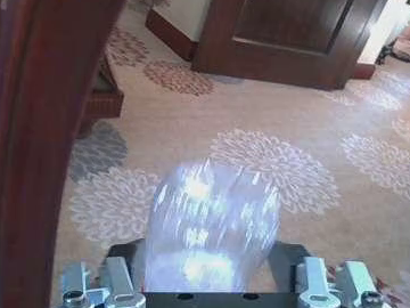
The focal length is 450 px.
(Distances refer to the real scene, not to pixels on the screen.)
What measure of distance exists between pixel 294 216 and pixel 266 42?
991 millimetres

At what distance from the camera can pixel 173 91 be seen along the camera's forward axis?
170.7cm

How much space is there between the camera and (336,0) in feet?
6.508

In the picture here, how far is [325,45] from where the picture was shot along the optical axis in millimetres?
2108

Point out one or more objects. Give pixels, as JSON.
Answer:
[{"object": "clear plastic bottle", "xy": [211, 223]}]

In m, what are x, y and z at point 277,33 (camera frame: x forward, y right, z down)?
(1.980, 0.318, -0.531)

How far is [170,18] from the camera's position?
211.0cm

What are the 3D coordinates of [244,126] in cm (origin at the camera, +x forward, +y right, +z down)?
(164.1, 14.2, -9.8)

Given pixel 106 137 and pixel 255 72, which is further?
pixel 255 72

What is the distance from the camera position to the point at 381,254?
4.046ft

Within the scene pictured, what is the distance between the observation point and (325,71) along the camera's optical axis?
2.194 metres

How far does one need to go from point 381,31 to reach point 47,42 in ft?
8.397

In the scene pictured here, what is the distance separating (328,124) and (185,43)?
28.61 inches

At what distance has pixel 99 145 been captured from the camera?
125.4 centimetres

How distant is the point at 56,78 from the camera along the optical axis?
0.328 m

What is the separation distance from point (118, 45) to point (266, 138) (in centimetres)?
79.0

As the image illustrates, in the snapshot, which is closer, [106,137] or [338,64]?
[106,137]
